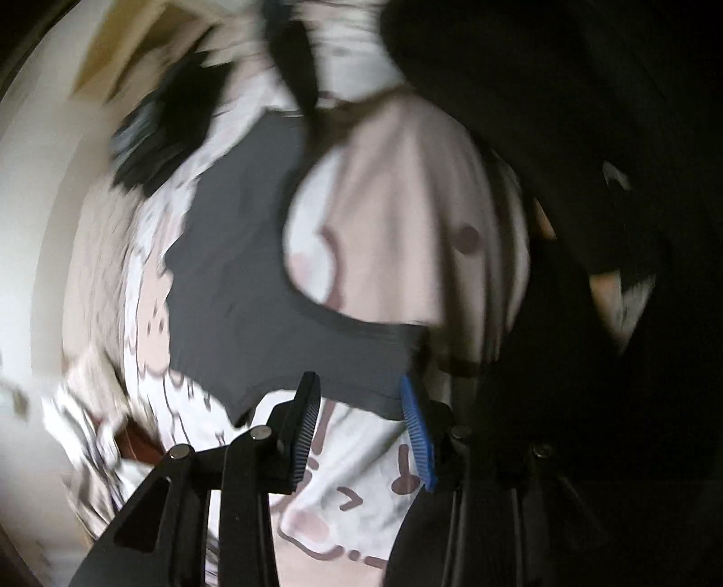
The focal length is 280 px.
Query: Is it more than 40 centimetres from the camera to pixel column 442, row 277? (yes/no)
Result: no
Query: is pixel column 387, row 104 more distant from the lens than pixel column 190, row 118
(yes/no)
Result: no
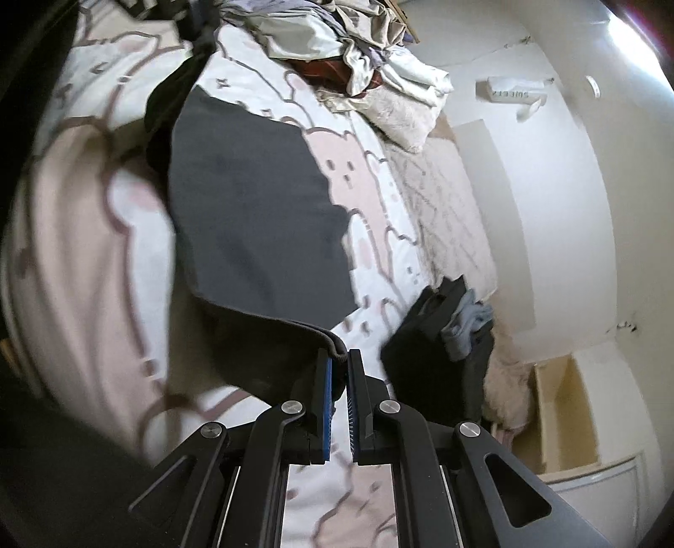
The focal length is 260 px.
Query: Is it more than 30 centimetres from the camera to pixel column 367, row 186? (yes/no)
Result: yes
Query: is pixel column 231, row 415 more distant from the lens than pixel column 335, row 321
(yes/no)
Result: no
